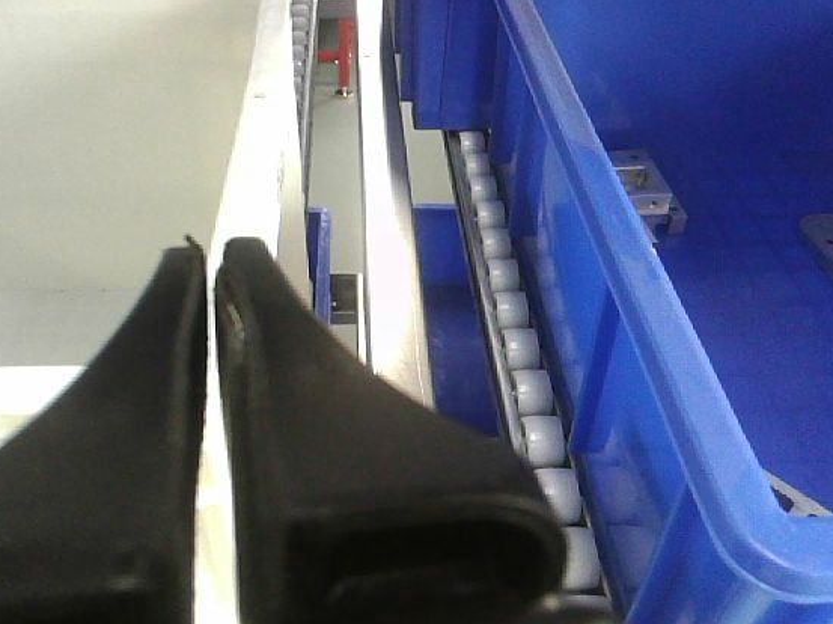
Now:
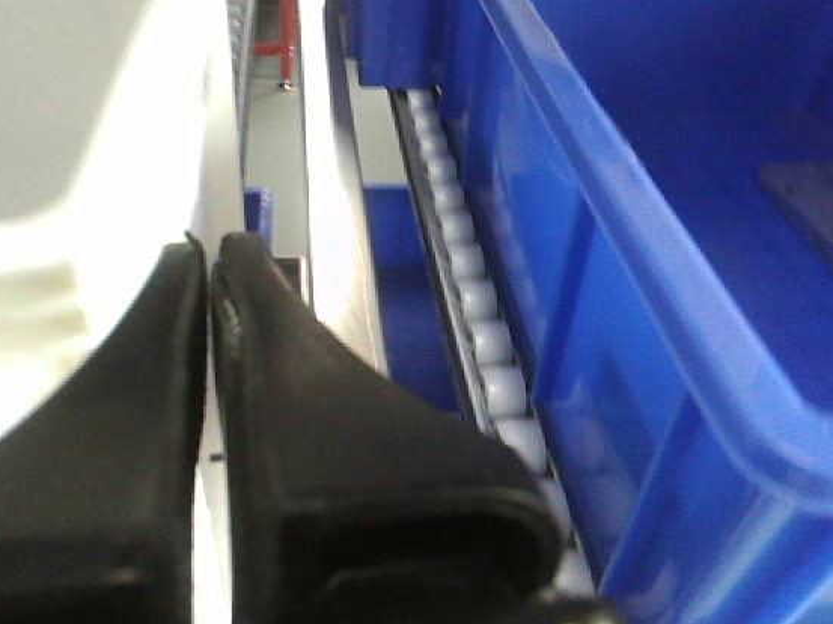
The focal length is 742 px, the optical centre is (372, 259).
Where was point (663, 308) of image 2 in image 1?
[669, 405]
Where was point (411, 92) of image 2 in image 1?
[463, 133]
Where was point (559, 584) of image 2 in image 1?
hidden
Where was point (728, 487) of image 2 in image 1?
[722, 566]
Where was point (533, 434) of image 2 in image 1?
[569, 483]
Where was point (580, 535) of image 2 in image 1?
[608, 582]
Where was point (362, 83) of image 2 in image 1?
[416, 126]
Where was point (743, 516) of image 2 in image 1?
[734, 592]
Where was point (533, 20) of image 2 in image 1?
[572, 102]
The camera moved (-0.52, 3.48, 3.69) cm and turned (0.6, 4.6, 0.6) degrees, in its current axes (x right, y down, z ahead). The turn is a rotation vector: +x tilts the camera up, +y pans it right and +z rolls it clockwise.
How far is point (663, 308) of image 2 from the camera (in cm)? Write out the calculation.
Same point in image 1: (669, 405)
Lens distortion: small
Without the rotation = (669, 405) rotated by (-0.6, -4.6, -0.6) degrees = (604, 406)
Shift in y = 406 - 308 = 98 px
Pixels from centre = 406 - 259 = 147 px
Depth = (focal length * move down - pixels from centre * move ahead) / shift = (742 * 3.48 - 147 * 3.69) / 98 = (2582.16 - 542.43) / 98 = 2039.73 / 98 = 20.8 cm
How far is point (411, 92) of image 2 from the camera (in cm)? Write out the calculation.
Same point in image 1: (463, 133)
Lens distortion: small
Without the rotation = (463, 133) rotated by (-0.6, -4.6, -0.6) degrees = (402, 141)
Shift in y = 141 - 92 = 49 px
Pixels from centre = 141 - 259 = -118 px
Depth = (focal length * move down - pixels from centre * move ahead) / shift = (742 * 3.48 - (-118) * 3.69) / 49 = (2582.16 - (-435.42)) / 49 = 3017.58 / 49 = 61.6 cm
